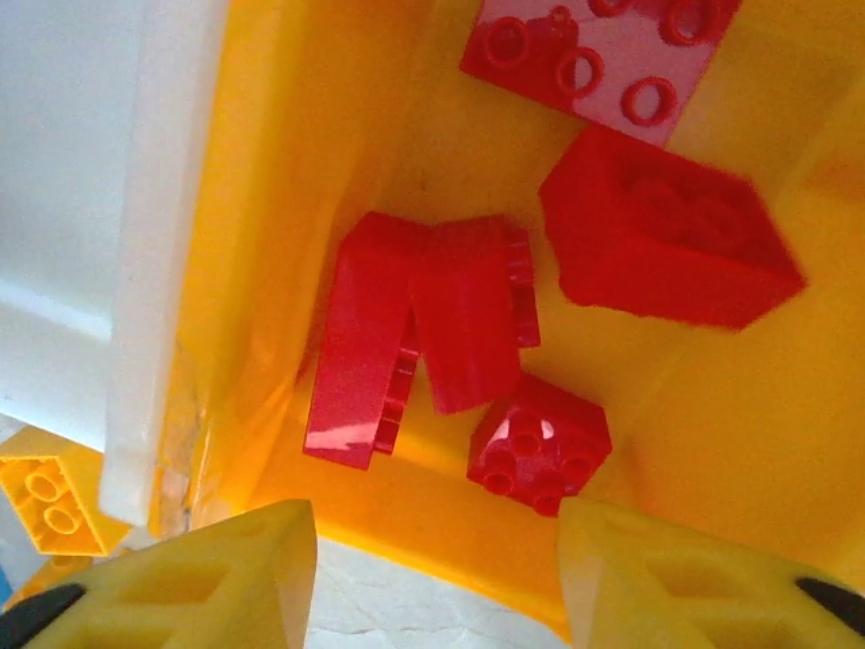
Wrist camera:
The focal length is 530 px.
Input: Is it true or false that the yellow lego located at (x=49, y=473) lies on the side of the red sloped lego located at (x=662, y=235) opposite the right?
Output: true
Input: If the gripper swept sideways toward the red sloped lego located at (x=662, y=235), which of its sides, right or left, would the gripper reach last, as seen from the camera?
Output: right
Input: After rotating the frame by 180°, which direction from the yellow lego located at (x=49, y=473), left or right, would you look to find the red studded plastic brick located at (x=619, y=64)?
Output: left
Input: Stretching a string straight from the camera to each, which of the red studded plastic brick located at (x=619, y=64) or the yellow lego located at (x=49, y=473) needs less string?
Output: the red studded plastic brick
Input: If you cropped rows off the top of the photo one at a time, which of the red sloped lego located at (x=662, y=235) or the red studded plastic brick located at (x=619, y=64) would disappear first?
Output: the red studded plastic brick
